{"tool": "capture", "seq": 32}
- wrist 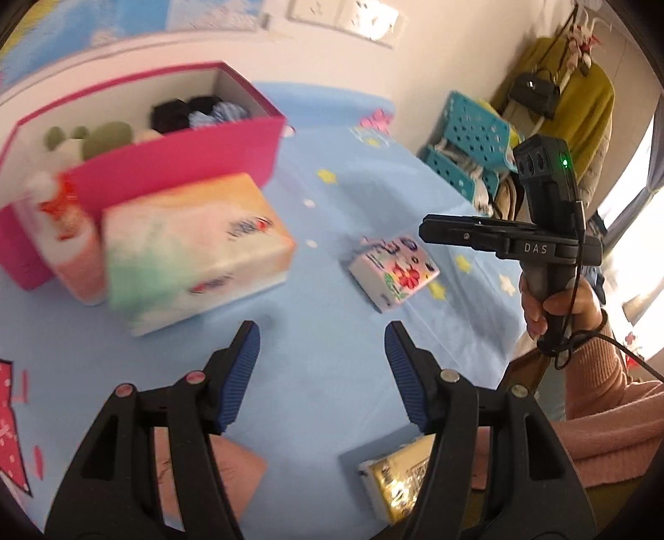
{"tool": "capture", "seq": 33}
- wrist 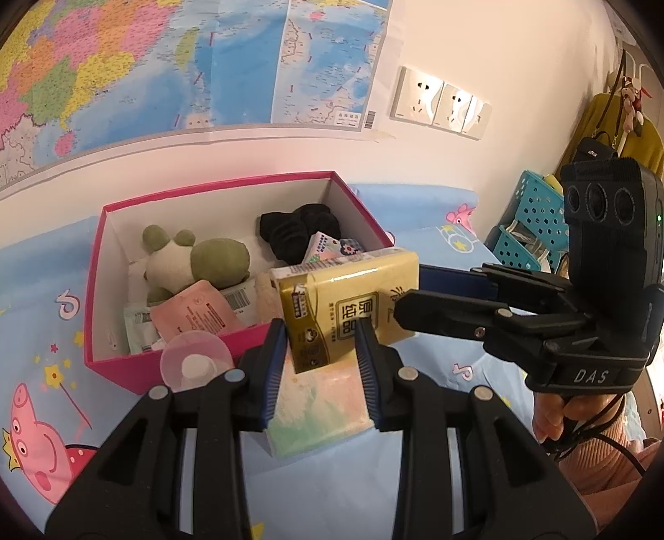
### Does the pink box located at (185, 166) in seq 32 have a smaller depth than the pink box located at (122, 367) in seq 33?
No.

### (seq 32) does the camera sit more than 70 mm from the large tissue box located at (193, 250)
Yes.

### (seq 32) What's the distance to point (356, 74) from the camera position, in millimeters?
About 401 mm.

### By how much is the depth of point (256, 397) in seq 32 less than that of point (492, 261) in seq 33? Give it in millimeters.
287 mm.

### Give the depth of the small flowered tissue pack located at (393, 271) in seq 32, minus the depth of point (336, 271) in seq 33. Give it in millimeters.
96 mm.

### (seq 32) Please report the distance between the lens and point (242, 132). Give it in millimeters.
About 170 mm.

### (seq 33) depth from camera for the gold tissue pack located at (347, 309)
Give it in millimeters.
About 123 mm.

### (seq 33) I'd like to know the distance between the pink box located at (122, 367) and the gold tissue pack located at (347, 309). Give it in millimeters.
About 163 mm.

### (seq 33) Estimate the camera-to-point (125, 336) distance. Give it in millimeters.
About 191 mm.

